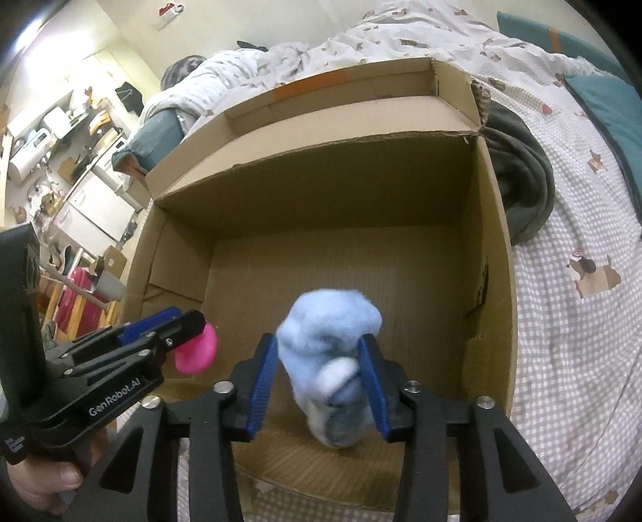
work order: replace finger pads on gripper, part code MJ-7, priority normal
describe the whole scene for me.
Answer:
a black gripper with blue-edged fingers is reaching over an open cardboard box on a bed with checked, dog-print bedding. a fluffy light blue and white item is between the fingers, and a hand and another black device with a pink tip are at the left. a cluttered room with white furniture is in the background.
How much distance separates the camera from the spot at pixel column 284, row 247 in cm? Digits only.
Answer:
24.8
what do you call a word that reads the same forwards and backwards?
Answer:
a palindrome
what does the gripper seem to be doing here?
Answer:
it seems to be picking up a fluffy blue and white item from a cardboard box or placing it inside.
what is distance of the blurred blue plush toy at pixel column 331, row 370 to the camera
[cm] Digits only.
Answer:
10.8
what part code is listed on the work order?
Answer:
MJ-7
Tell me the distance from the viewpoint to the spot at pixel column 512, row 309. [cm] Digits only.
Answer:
7.2
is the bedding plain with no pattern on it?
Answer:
no, it's patterned
